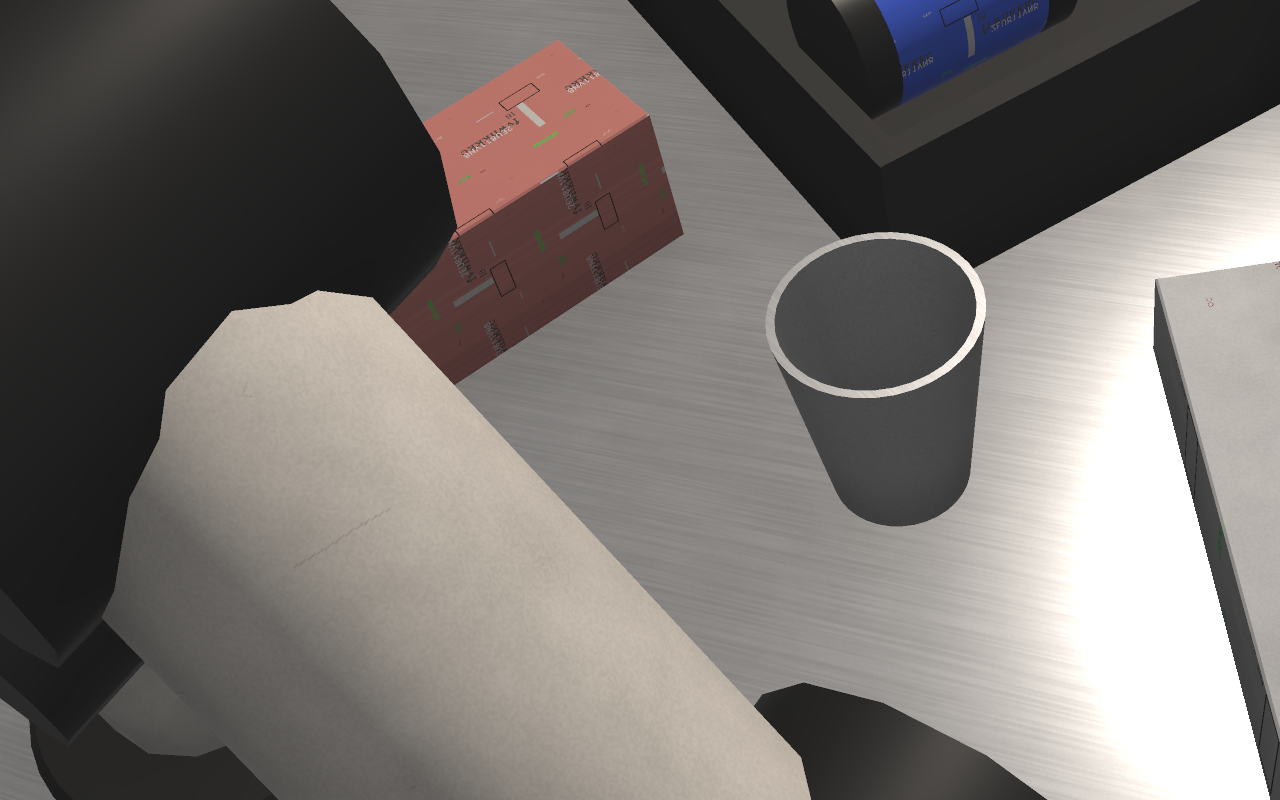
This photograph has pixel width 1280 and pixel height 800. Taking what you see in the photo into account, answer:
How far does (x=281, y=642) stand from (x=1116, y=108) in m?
0.436

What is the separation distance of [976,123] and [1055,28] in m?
0.153

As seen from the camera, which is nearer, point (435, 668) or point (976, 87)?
point (435, 668)

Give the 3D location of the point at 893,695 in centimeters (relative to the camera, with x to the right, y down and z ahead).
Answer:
(8.3, 9.7, 53.4)

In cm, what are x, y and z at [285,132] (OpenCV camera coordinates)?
(-6.3, -4.8, 29.1)

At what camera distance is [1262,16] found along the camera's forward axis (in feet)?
2.030

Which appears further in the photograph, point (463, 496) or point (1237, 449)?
point (1237, 449)

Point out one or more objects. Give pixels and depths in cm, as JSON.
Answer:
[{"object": "cup", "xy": [878, 342], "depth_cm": 57.5}]

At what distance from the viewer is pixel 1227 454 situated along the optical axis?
51.7 centimetres

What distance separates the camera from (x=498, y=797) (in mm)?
292

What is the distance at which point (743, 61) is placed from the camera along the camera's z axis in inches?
26.39

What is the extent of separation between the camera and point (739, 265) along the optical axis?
0.670 m

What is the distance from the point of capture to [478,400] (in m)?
0.656

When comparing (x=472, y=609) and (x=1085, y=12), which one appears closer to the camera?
(x=472, y=609)

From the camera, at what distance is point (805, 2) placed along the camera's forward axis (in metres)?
0.681

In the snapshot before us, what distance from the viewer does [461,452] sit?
306mm

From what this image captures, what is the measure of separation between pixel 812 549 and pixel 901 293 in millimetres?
95

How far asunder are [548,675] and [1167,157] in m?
0.445
